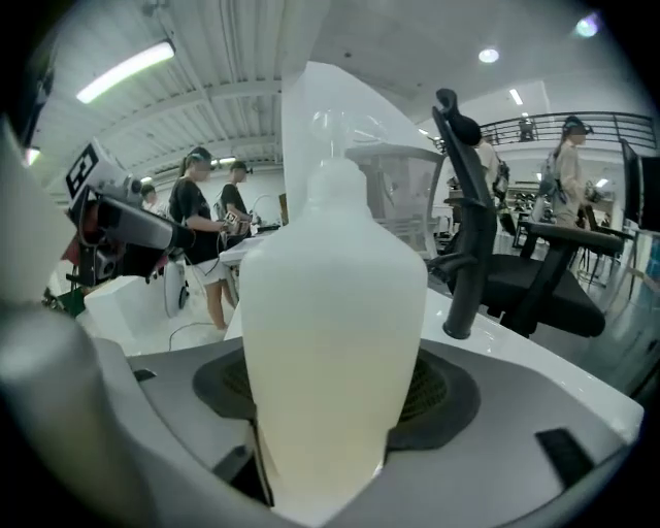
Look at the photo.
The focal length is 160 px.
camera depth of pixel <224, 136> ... 2.47 m
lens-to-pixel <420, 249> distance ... 0.70 m
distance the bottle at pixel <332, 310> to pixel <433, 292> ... 0.34 m
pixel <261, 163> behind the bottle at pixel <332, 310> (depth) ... 3.78 m
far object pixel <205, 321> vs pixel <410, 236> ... pixel <205, 321>
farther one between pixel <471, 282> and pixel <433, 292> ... pixel <433, 292>
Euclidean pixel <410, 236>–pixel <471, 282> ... 0.60 m
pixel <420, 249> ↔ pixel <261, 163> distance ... 4.77 m
